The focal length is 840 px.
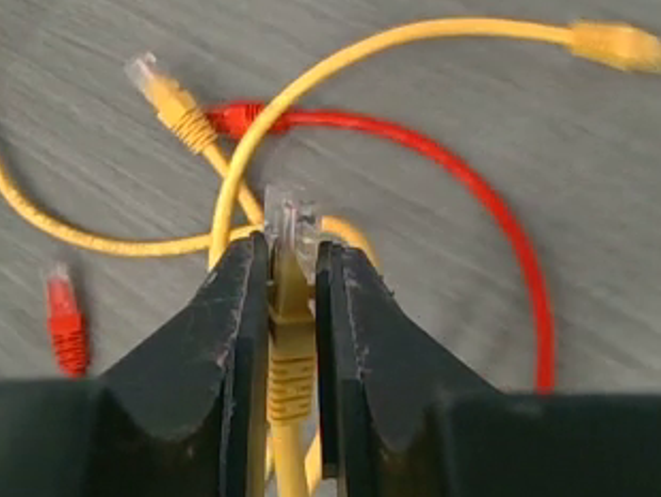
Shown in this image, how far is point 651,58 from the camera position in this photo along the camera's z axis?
0.29 m

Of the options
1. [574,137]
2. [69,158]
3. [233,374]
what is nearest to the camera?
[233,374]

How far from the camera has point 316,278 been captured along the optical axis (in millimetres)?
129

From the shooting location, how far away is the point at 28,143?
0.36 m

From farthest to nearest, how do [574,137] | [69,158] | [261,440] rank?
1. [69,158]
2. [574,137]
3. [261,440]

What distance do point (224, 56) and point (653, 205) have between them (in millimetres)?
174

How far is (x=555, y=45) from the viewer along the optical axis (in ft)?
0.99

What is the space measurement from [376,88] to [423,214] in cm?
5.3

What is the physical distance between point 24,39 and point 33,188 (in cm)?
7.0

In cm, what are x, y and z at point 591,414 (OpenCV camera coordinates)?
(1.0, 0.7, 3.4)

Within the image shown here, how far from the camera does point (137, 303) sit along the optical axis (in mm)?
335

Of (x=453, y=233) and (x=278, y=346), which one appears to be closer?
(x=278, y=346)

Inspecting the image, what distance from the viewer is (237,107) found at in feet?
1.06

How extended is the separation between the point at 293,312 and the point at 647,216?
0.20 m

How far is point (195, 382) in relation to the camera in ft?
0.28

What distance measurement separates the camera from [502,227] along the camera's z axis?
297 millimetres

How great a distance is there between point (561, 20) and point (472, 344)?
0.403ft

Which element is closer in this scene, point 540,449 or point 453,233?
point 540,449

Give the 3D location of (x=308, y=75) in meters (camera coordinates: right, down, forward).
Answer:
(-0.009, -0.067, 0.321)

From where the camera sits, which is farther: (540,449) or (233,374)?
(233,374)

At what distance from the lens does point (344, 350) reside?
0.305 ft

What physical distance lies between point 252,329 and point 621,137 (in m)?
0.23

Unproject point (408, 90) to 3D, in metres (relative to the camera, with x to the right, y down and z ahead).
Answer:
(0.030, -0.060, 0.315)
